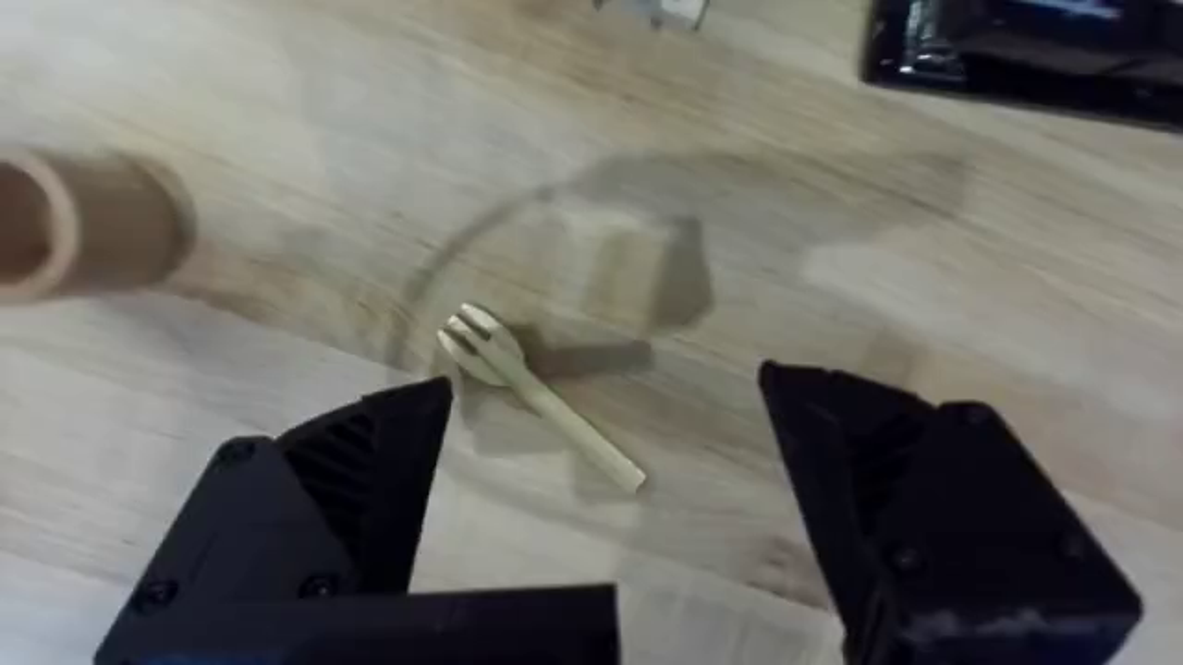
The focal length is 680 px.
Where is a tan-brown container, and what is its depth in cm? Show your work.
Position in the image: (93, 218)
Edge pixels: (94, 154), (94, 292)
Apparent size = 292 - 154 = 138 px
Physical size ~ 5.3 cm
Depth = focal length * physical size / apparent size = 680 * 5.3 / 138 = 26.1 cm
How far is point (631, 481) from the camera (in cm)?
30.3
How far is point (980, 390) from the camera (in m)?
0.307
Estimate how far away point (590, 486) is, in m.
0.305
